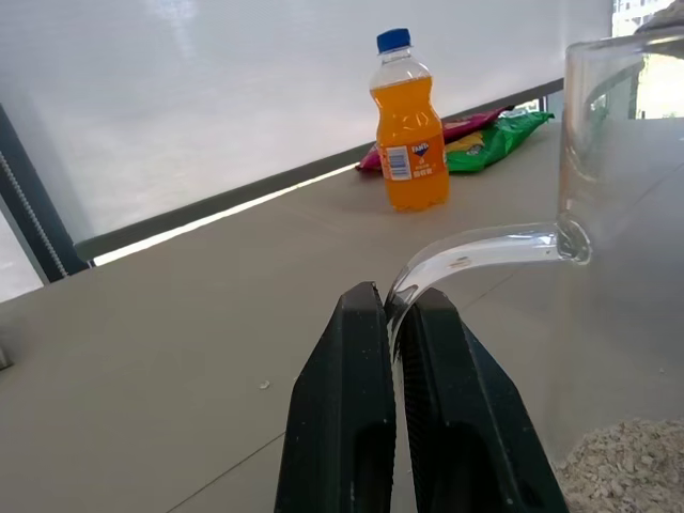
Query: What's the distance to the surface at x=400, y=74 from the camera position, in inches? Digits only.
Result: 14.8
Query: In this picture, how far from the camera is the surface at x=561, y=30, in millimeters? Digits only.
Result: 1140
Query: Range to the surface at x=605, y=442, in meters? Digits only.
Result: 0.136
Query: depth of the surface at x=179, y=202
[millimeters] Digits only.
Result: 672
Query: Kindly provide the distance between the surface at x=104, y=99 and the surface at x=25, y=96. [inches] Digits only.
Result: 3.6
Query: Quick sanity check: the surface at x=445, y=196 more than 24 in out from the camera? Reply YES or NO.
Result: NO
